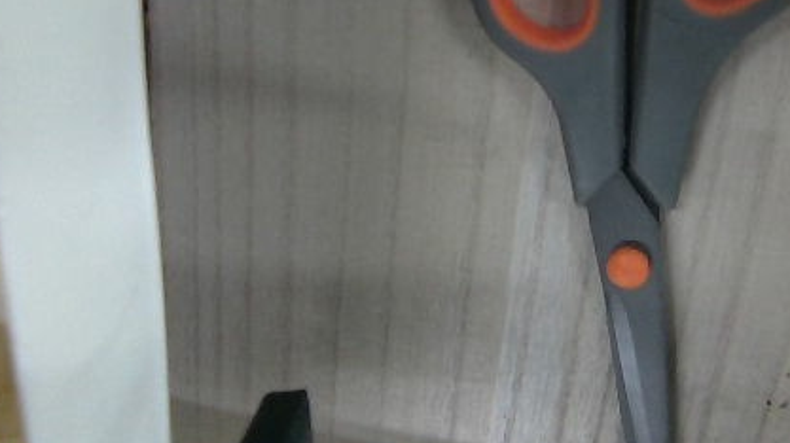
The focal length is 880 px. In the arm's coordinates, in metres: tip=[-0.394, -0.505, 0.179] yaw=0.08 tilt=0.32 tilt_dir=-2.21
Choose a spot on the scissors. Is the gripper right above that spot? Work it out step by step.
Scissors: at (618, 156)
Where the gripper would land: (592, 263)
Offset right in the picture: about 0.005 m
Offset up in the picture: about 0.028 m
Picture right, in the arm's axes = (cos(yaw), sin(yaw)) = (cos(0.08), sin(0.08)) = (0.997, 0.080)
Picture up, in the arm's axes = (-sin(yaw), cos(yaw)) = (-0.080, 0.997)
Move = offset right * picture right + offset up * picture up = 0.005 * (0.997, 0.080) + 0.028 * (-0.080, 0.997) = (0.003, 0.028) m
New position = tip + move = (-0.394, -0.505) + (0.003, 0.028) = (-0.391, -0.477) m
Distance to move = sqrt(0.003^2 + 0.028^2) = 0.028 m
Lined up (within 0.02 m)? 0.028 >= 0.02, so no
